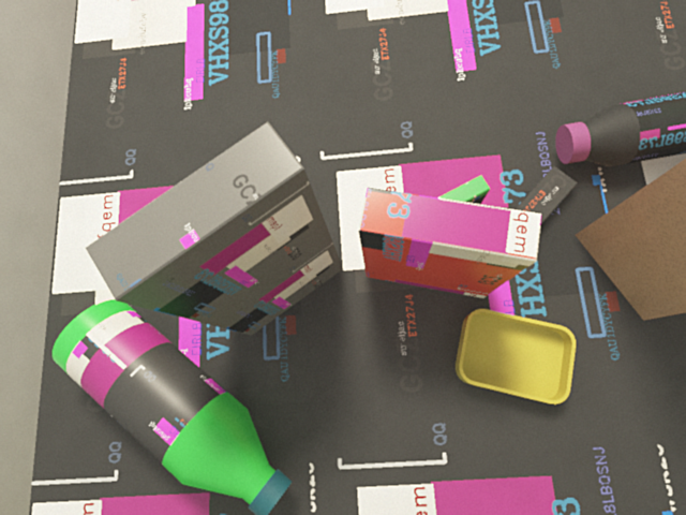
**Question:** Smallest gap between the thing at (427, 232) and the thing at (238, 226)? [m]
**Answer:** 0.020

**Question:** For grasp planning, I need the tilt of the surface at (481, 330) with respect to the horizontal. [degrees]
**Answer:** 0

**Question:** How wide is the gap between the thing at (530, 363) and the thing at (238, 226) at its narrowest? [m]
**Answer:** 0.104

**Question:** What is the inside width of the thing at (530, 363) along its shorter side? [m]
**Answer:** 0.051

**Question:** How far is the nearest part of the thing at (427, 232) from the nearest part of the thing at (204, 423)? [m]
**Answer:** 0.133

